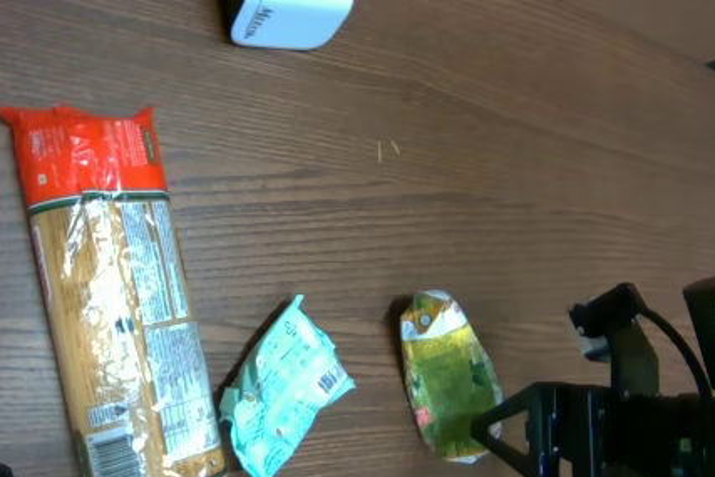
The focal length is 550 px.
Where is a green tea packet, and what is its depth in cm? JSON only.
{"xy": [452, 385], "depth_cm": 42.6}
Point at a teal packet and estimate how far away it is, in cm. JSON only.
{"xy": [292, 379], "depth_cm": 37.6}
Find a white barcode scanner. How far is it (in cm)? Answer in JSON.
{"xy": [273, 24], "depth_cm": 39.8}
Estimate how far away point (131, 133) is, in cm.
33.4
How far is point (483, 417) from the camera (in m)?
0.41
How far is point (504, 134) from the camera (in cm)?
55.6
